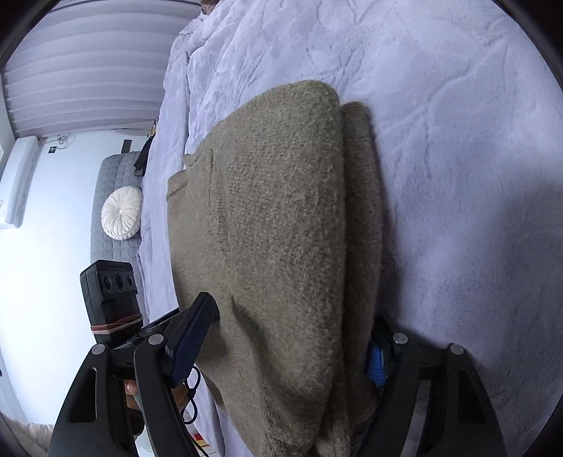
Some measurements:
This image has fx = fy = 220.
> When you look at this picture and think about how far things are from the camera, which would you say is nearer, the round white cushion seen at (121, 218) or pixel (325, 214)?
pixel (325, 214)
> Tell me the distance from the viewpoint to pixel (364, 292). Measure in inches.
2.7
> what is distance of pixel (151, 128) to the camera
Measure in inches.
64.5
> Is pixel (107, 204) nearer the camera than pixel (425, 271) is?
nope
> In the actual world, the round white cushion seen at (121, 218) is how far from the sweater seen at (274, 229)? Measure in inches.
55.8
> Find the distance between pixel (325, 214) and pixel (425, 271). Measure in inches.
1.7
